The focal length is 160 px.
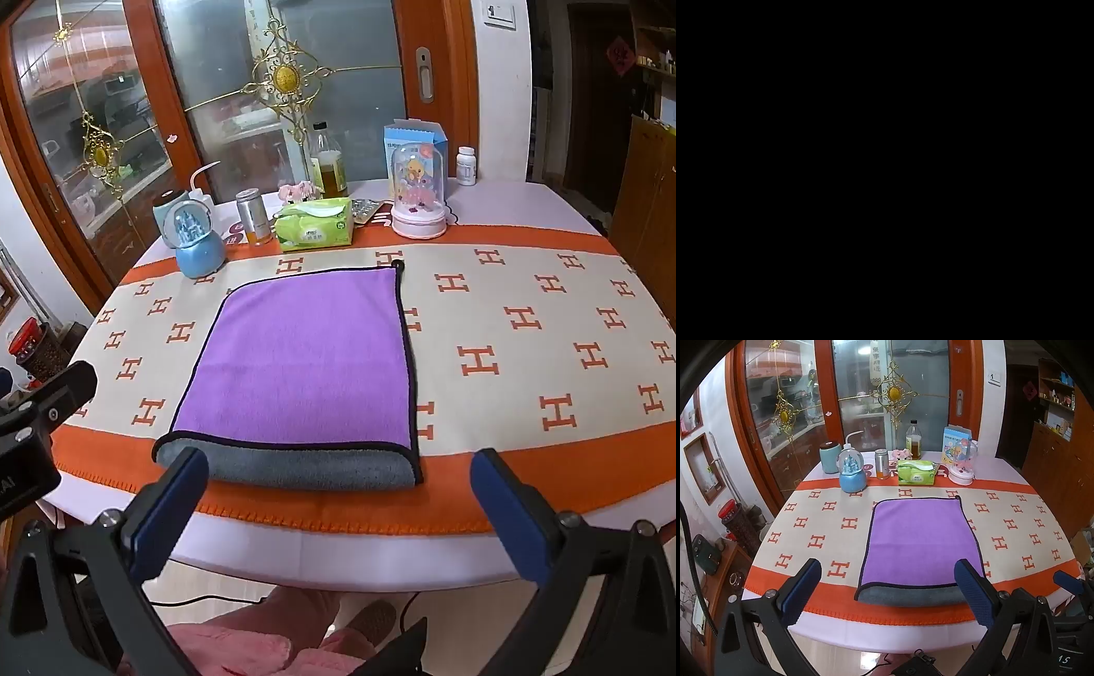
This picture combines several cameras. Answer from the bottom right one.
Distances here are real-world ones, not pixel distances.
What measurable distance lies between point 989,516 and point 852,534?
0.44 metres

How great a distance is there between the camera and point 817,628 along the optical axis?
24.7 cm

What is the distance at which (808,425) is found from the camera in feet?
2.62

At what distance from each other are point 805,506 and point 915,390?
0.78 m

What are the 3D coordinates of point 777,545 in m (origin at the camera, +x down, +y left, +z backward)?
(0.094, 0.342, -0.410)

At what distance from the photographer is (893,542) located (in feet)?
1.31

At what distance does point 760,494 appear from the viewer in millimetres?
1094

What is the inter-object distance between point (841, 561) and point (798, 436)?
3.048 ft

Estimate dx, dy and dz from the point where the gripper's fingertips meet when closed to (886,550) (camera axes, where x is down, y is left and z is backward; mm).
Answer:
(51, -2, -254)

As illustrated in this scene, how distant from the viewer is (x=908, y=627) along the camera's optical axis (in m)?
0.25

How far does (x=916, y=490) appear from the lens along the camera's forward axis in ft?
1.85

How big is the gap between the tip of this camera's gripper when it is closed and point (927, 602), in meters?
0.22

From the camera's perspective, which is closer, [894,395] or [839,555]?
[839,555]

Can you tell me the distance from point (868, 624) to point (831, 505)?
15.69 inches

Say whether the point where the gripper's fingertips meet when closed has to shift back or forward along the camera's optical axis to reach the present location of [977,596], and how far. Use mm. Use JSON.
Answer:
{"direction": "back", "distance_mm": 56}

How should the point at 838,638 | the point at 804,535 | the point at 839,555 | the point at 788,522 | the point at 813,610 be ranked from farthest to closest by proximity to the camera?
the point at 788,522
the point at 804,535
the point at 839,555
the point at 813,610
the point at 838,638

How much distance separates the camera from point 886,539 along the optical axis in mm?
408

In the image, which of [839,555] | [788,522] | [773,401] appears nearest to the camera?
[839,555]

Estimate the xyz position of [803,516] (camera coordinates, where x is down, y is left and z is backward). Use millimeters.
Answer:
(5, 284, -498)

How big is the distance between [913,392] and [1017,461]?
2737mm

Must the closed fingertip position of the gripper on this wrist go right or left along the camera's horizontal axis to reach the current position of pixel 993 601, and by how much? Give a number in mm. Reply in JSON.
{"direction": "right", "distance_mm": 57}

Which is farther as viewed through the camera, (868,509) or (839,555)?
(868,509)

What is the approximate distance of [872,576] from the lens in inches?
13.14

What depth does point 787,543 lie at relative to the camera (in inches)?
16.35

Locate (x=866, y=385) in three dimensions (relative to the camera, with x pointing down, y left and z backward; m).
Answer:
(-0.684, 0.102, -0.633)

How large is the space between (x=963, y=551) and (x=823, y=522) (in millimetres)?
411

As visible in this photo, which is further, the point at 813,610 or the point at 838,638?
the point at 813,610
